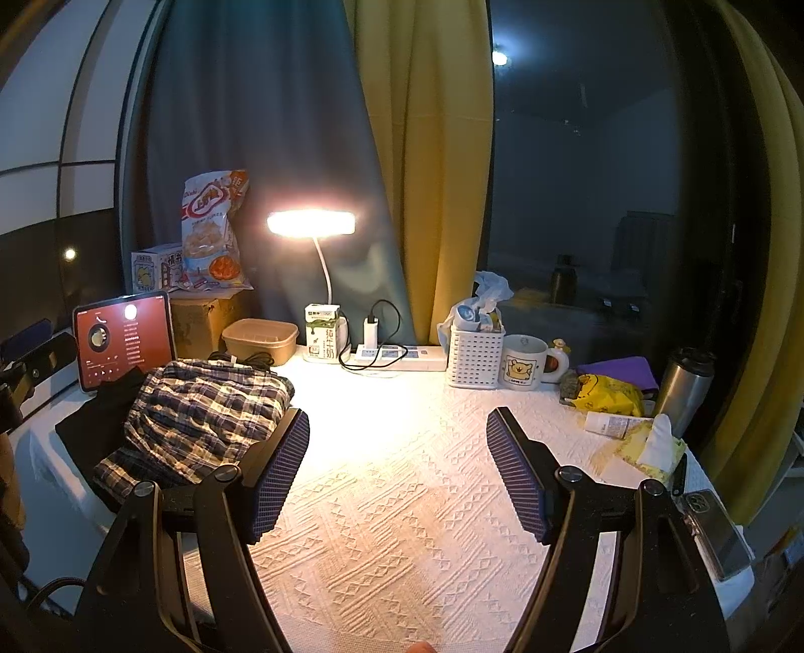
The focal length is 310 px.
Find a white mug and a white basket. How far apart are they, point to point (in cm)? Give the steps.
White mug: pixel (526, 354), depth ≈ 53.4 cm
White basket: pixel (476, 352), depth ≈ 53.9 cm
Offset in the image plane ≈ 9.7 cm
Depth offset = 53.9 − 53.4 = 0.5 cm
Distance = √(offset in the image plane² + depth offset²) = √(9.7² + 0.5²) = 9.7 cm
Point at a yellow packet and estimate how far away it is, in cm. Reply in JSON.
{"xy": [601, 393], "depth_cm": 42.8}
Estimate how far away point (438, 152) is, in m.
0.470
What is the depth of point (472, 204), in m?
0.493
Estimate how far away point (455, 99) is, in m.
0.398
